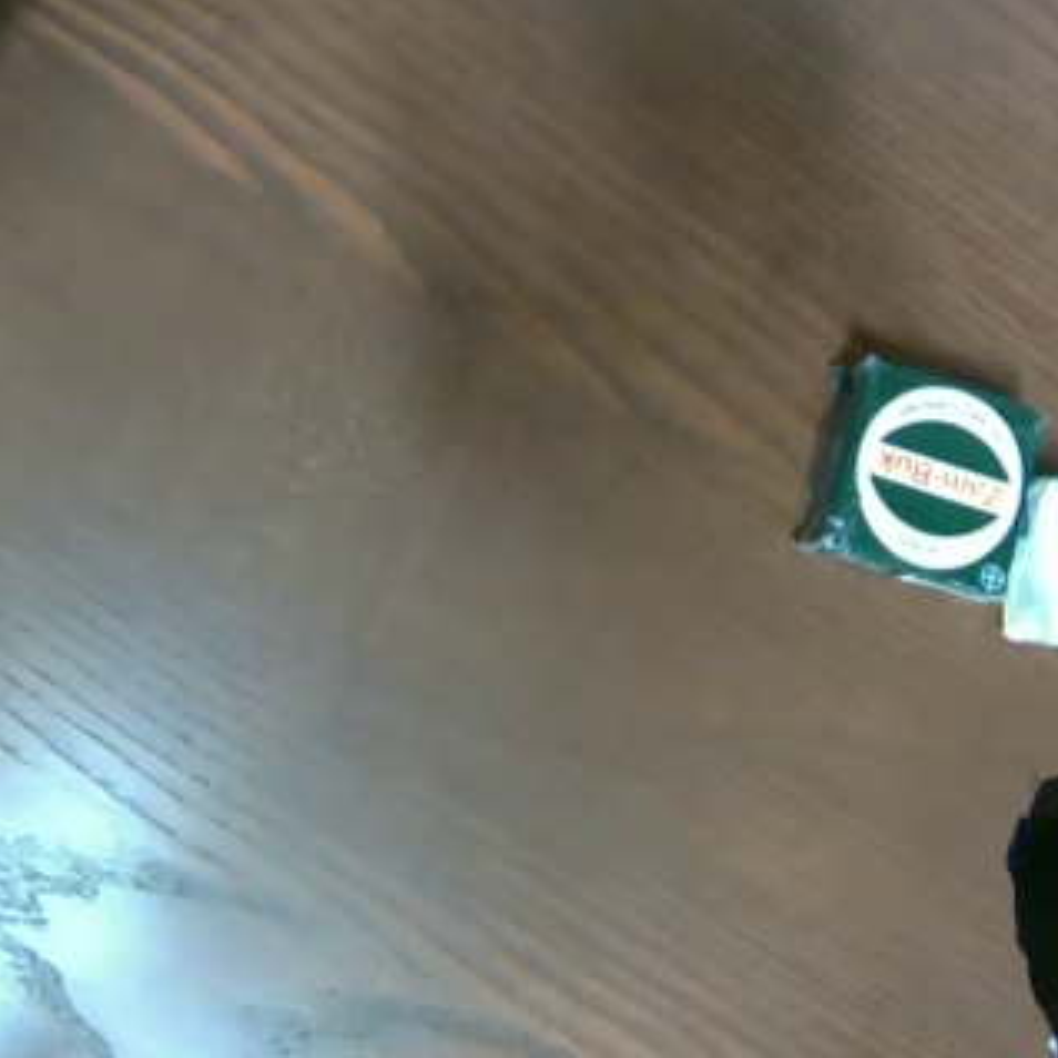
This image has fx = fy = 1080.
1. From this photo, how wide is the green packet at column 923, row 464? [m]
~0.065 m.
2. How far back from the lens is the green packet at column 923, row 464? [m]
~0.330 m.
